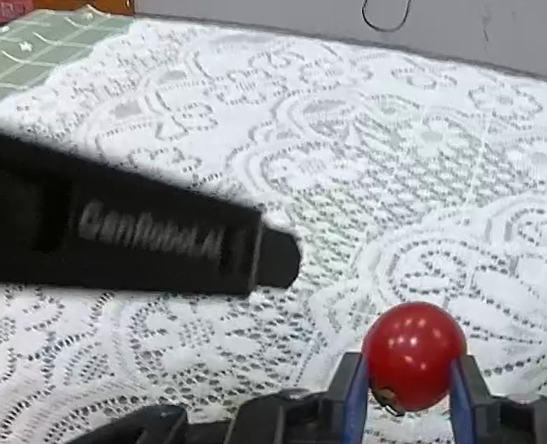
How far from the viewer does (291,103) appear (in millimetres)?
450

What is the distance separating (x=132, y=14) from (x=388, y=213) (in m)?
1.911

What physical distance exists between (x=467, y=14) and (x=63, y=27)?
1.258m

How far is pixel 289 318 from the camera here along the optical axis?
27.1cm

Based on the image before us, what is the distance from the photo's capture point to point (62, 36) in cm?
60.6

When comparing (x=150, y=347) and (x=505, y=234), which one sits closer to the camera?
(x=150, y=347)

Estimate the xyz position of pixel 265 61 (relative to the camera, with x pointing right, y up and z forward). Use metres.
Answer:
(-0.010, 0.140, 0.522)

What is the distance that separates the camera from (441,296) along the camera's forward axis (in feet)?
0.913

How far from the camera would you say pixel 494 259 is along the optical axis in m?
0.298

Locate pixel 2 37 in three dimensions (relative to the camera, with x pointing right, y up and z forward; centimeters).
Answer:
(-31.6, 20.2, 61.9)

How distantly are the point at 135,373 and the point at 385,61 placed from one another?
0.373m

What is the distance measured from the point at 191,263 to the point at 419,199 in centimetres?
26.4

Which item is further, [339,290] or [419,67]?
[419,67]

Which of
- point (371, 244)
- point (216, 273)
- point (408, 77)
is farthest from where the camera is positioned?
point (408, 77)

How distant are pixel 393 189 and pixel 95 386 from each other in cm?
20.3

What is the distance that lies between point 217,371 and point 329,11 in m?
1.640

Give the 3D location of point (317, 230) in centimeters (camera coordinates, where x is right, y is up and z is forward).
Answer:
(2.3, -0.4, 32.4)

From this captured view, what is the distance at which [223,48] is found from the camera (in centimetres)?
54.8

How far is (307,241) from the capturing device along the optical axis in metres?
0.315

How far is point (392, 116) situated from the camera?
1.416 ft

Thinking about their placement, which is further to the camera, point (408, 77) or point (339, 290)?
point (408, 77)

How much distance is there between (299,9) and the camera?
1761 millimetres

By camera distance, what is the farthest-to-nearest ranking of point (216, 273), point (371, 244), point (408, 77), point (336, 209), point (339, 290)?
point (408, 77)
point (336, 209)
point (371, 244)
point (339, 290)
point (216, 273)
